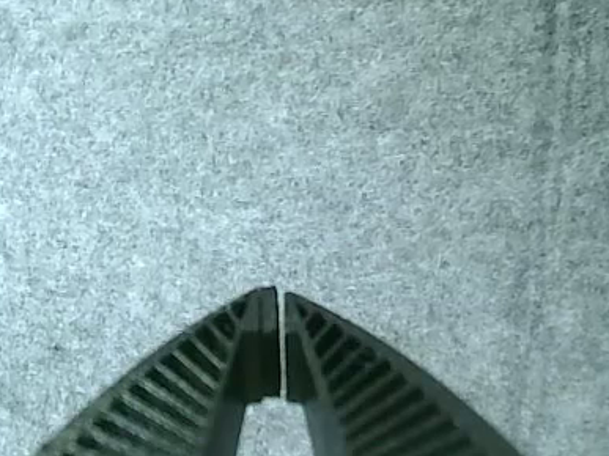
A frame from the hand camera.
Operator: Does the spot at <7, 426> fall at a range of less than 20 centimeters from the camera?
A) Yes
B) No
Robot: B
Operator: Which one is more distant from the lens: the spot at <318, 13> or the spot at <88, 164>?
A) the spot at <318, 13>
B) the spot at <88, 164>
Robot: B
Operator: What's the range from the camera to the spot at <520, 272>?
A) 17.7 centimeters
B) 37.7 centimeters
C) 25.8 centimeters
Robot: C
Operator: What's the depth to the spot at <2, 239>?
A) 37.7 centimeters
B) 20.0 centimeters
Robot: A
Operator: What depth would a depth sensor at the camera report for the spot at <120, 338>?
A) 21.1 centimeters
B) 55.0 centimeters
C) 34.1 centimeters
Robot: C
Operator: Tell me how far into the scene the spot at <219, 30> sits, measured from the camera.
A) 17.5 centimeters
B) 31.7 centimeters
Robot: B
Operator: What's the length of the vector from the spot at <219, 30> to the spot at <120, 338>?
A) 15.1 centimeters
B) 97.3 centimeters
C) 52.3 centimeters
D) 28.1 centimeters
Robot: A
Operator: How far is the spot at <318, 13> away from the spot at <88, 164>?
A) 64.2 centimeters
B) 38.5 centimeters
C) 23.1 centimeters
D) 13.9 centimeters
Robot: D
